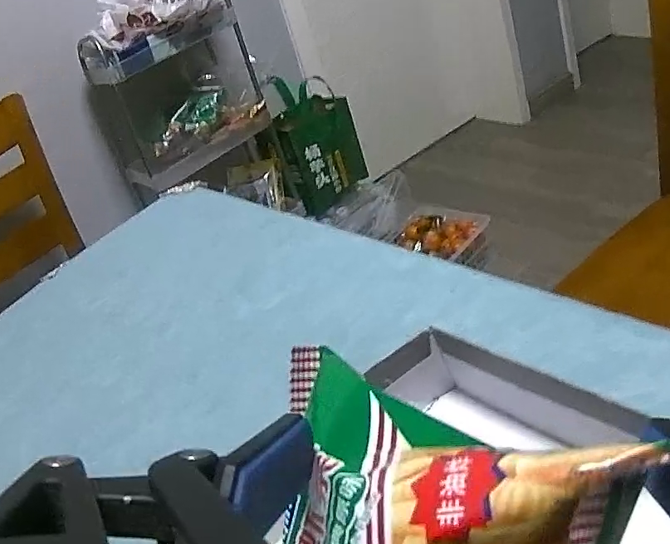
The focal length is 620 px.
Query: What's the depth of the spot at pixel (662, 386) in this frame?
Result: The spot at pixel (662, 386) lies at roughly 9.4in from the camera.
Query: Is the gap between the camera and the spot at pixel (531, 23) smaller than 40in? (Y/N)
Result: N
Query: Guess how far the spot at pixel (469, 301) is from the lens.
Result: From the lens, the spot at pixel (469, 301) is about 13.2in away.
